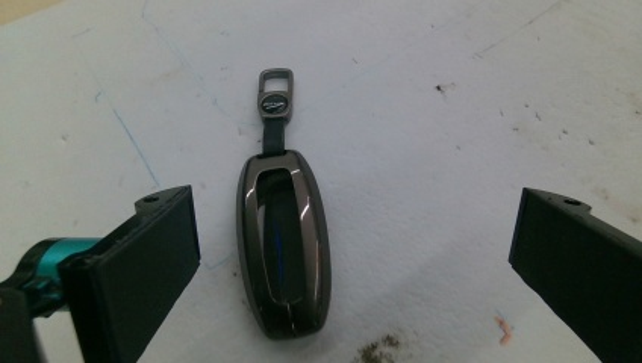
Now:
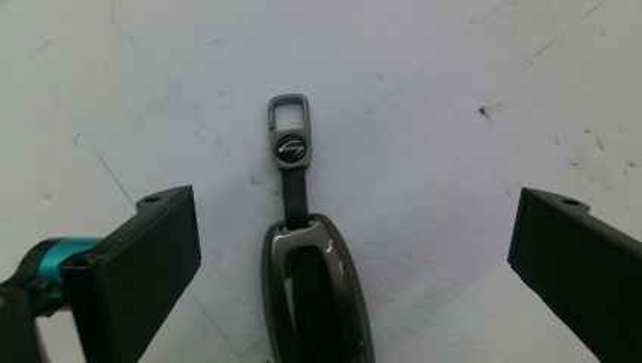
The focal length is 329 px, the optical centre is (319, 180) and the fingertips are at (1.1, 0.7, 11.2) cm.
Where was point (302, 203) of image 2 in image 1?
[278, 142]
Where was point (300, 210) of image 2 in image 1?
[276, 146]
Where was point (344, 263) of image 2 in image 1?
[310, 189]
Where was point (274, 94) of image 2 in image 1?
[266, 67]
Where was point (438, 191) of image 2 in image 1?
[398, 144]
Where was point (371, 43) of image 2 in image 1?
[349, 38]
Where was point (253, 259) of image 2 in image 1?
[232, 189]
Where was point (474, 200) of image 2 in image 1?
[429, 152]
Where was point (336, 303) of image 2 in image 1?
[300, 217]
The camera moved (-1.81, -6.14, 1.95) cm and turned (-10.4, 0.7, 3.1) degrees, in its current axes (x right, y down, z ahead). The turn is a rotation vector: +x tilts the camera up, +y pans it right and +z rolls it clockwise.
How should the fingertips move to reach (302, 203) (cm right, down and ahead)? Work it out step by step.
In image 1: (278, 142)
Lens distortion: small
Without the rotation = (278, 142) rotated by (10.4, -0.7, -3.1) degrees = (269, 82)
Disparity in y = 82 - 203 = -121 px
Pixels from centre = 82 - 180 = -98 px
Depth = (focal length * move down - pixels from centre * move ahead) / disparity = (329 * (-6.14) - (-98) * 1.95) / (-121) = (-2020.06 - (-191.1)) / (-121) = -1828.96 / (-121) = 15.1 cm
Right of the camera = (x - centre x) * depth / focal length = (302 - 319) * 15.1 / 329 = -0.8 cm
Down from the camera = (y - centre y) * depth / focal length = (203 - 180) * 15.1 / 329 = 1.1 cm
Offset = (right, down, depth) - fingertips = (-0.8, 1.1, 15.1) - (1.1, 0.7, 11.2) = (-1.9, 0.4, 3.9) cm
Between the fingers? no
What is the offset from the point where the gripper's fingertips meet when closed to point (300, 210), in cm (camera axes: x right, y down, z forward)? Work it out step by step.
In image 1: (276, 146)
Lens distortion: small
Without the rotation = (276, 146) rotated by (10.4, -0.7, -3.1) degrees = (267, 86)
Disparity in y = 86 - 210 = -124 px
Pixels from centre = 86 - 180 = -94 px
Depth = (focal length * move down - pixels from centre * move ahead) / disparity = (329 * (-6.14) - (-94) * 1.95) / (-124) = (-2020.06 - (-183.3)) / (-124) = -1836.76 / (-124) = 14.8 cm
Right of the camera = (x - centre x) * depth / focal length = (300 - 319) * 14.8 / 329 = -0.9 cm
Down from the camera = (y - centre y) * depth / focal length = (210 - 180) * 14.8 / 329 = 1.3 cm
Offset = (right, down, depth) - fingertips = (-0.9, 1.3, 14.8) - (1.1, 0.7, 11.2) = (-2.0, 0.6, 3.6) cm
Between the fingers? no
